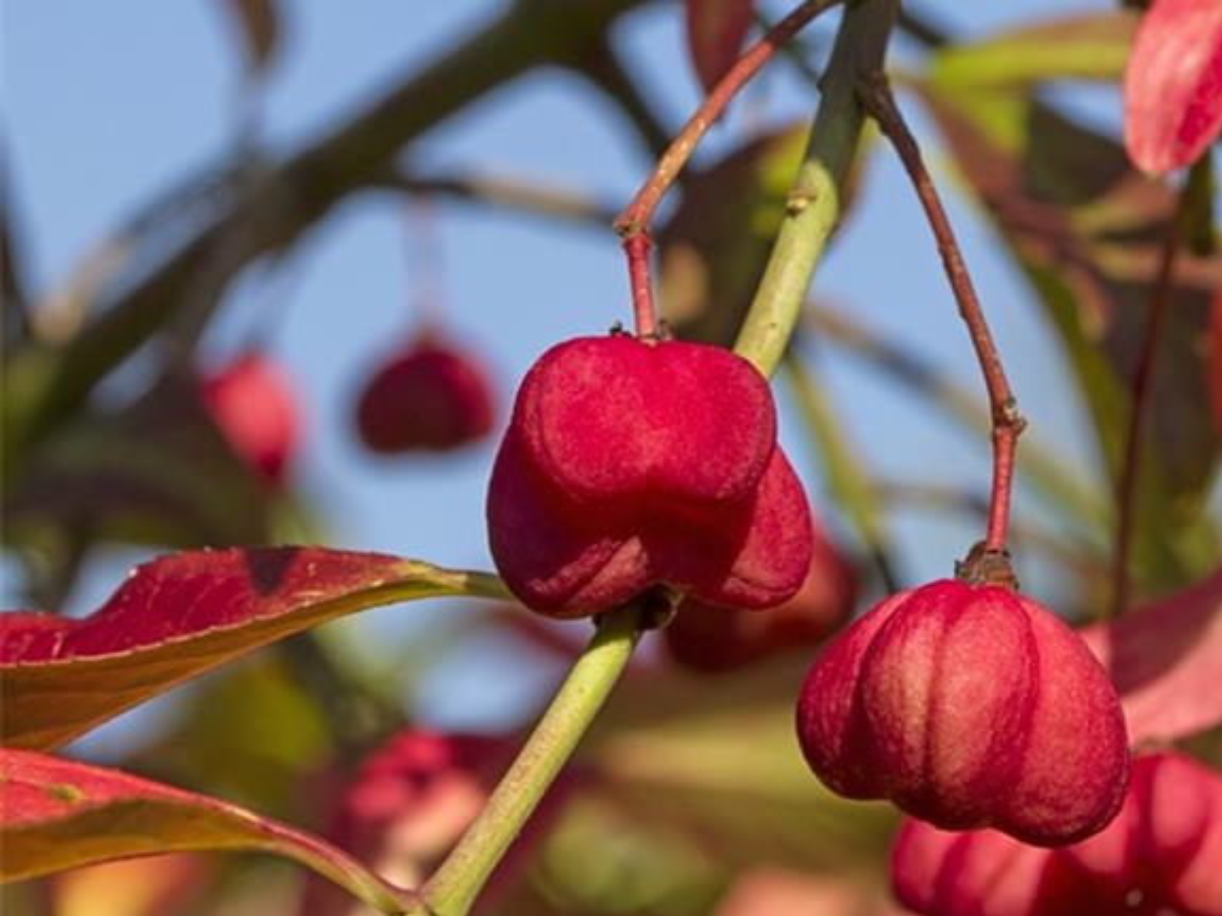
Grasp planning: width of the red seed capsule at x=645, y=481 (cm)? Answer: 1.3 cm
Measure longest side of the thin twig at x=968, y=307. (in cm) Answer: 2.2 cm
